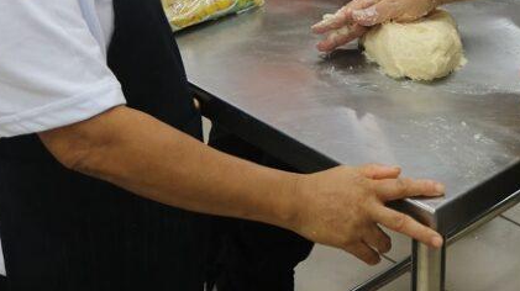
**Question:** So how long's the ball of dough?
**Answer:** ~0.15 m

**Question:** What's the camera's distance to the ball of dough?
**Answer:** ~2.42 m

